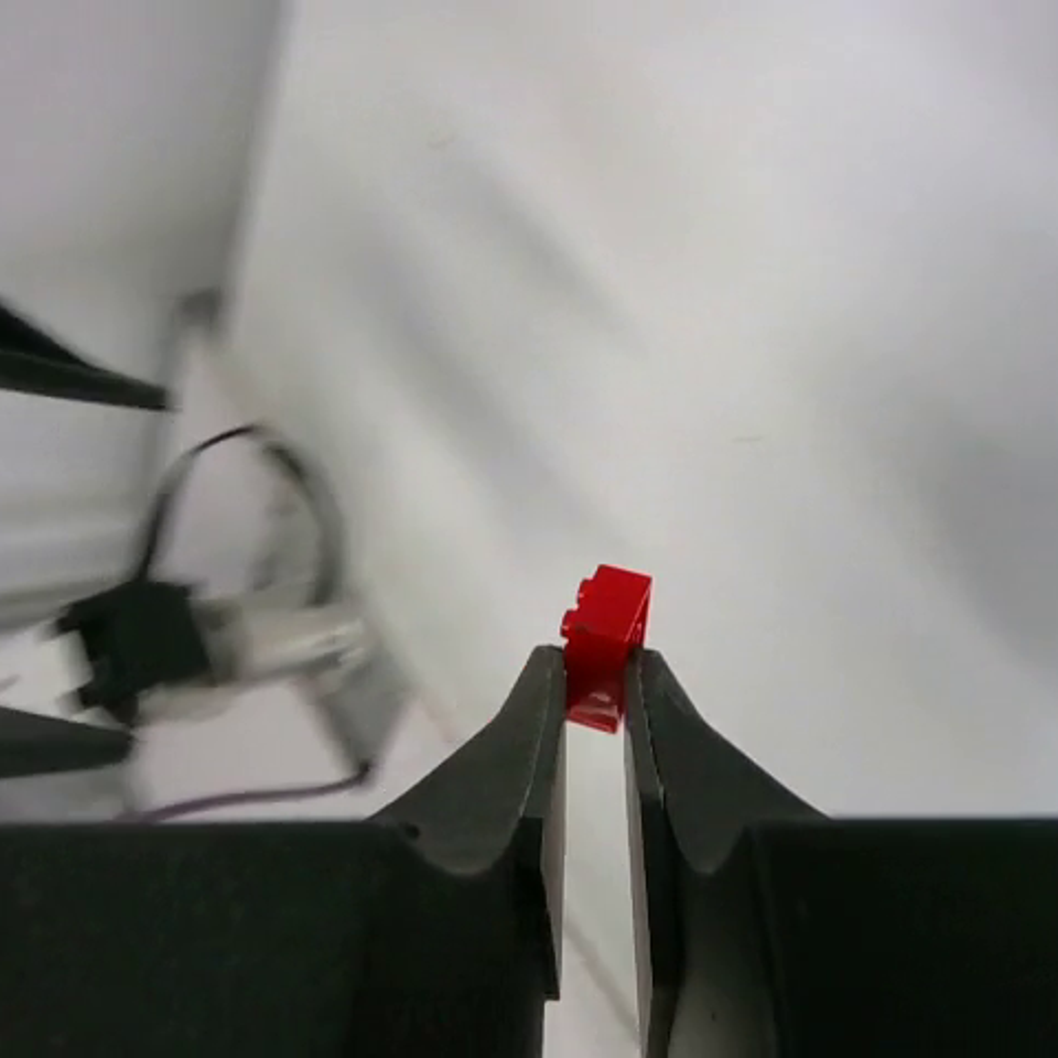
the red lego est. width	11 mm
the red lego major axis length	28 mm
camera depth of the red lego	144 mm
